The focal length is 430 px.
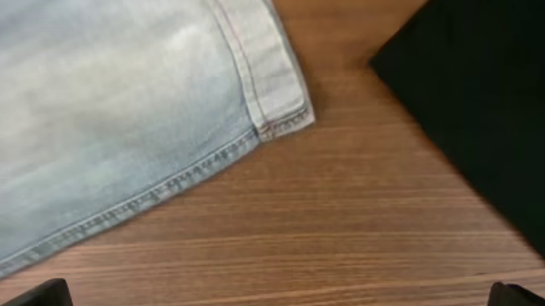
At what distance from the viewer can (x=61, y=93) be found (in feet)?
0.906

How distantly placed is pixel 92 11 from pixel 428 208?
0.249 metres

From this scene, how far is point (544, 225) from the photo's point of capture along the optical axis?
0.830 ft

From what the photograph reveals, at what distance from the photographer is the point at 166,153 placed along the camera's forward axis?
269mm

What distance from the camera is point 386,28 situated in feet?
0.901

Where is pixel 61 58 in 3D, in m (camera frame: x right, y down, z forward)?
(-0.135, -0.061, 0.279)

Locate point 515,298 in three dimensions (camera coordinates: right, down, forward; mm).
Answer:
(48, 29, 84)

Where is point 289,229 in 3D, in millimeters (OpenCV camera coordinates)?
(11, 46, 261)

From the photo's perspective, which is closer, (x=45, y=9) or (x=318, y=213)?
(x=318, y=213)

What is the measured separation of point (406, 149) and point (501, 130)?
60 mm

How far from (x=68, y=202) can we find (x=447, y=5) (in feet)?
0.882

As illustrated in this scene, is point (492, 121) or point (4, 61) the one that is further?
point (4, 61)

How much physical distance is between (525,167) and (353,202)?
108 millimetres

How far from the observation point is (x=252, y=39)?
276 millimetres

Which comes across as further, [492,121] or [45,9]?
[45,9]

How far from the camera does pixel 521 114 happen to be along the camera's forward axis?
0.260m

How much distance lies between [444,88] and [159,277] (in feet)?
0.685

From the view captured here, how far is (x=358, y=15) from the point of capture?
27.6cm

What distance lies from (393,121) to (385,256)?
0.083 metres

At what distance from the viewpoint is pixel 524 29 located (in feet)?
0.875

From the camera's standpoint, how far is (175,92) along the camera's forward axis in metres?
0.274
